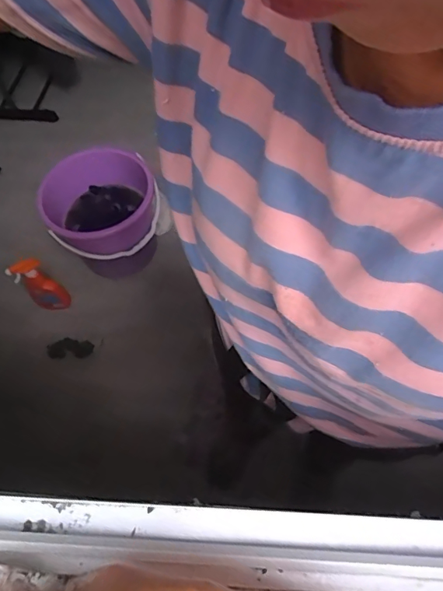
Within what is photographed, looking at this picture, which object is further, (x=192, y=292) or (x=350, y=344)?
(x=192, y=292)

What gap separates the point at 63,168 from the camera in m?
1.31

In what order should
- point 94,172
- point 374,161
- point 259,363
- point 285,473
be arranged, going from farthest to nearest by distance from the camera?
point 94,172 > point 285,473 > point 259,363 > point 374,161

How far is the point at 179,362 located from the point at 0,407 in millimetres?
507

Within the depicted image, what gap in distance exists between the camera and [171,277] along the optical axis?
58.00 inches

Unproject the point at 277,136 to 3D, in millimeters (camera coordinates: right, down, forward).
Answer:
(24, -70, 198)

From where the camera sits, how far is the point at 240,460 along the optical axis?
3.671ft

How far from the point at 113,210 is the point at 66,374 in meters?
0.52

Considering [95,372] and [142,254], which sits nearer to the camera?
[95,372]

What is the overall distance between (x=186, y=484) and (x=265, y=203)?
1.06 meters

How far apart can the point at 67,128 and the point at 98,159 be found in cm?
63.9

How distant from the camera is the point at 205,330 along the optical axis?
4.572ft

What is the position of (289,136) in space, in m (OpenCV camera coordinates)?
(0.030, -0.069, 0.195)

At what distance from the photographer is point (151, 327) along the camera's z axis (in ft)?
4.62

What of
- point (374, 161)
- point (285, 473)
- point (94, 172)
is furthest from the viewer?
point (94, 172)

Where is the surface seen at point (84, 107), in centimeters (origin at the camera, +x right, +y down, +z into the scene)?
(-56.5, -77.3, 185.2)

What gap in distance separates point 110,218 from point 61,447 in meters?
0.68

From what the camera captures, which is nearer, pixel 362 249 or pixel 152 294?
pixel 362 249

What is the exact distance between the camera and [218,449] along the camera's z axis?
1.18 meters

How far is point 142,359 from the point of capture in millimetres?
1364

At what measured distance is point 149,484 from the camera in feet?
3.80

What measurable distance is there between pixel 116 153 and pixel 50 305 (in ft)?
1.64

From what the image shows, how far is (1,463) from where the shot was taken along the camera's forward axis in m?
1.15
